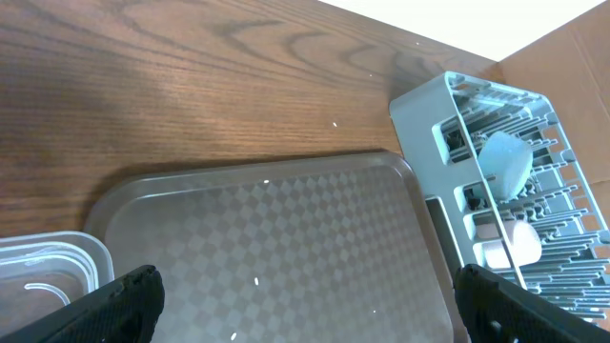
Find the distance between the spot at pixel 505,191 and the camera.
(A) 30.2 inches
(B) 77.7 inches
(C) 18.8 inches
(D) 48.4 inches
C
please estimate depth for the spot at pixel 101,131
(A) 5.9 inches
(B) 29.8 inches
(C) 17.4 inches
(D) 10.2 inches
D
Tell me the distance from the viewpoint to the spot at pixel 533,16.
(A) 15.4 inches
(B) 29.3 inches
B
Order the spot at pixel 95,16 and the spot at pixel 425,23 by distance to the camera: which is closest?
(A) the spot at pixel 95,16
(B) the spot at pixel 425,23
A
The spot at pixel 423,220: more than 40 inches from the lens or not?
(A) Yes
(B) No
B
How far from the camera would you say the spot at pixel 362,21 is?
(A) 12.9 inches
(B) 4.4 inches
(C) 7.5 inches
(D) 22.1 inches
D
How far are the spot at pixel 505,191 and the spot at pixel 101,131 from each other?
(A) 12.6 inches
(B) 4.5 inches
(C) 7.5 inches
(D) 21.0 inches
D
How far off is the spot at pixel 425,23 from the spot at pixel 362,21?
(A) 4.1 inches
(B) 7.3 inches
B
